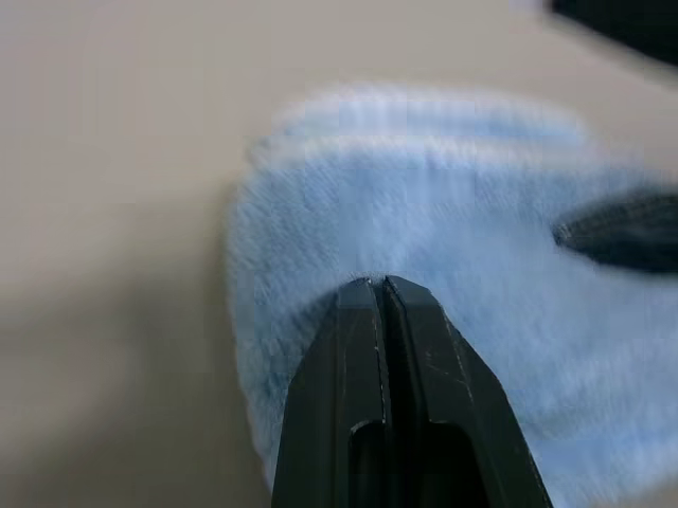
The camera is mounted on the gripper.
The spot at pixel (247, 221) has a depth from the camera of 9.6 centimetres.
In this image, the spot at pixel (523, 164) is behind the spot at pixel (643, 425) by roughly 2.6 centimetres.
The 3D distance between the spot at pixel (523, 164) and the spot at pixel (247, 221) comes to 8.5 centimetres.
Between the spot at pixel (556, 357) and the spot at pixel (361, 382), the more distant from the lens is the spot at pixel (556, 357).
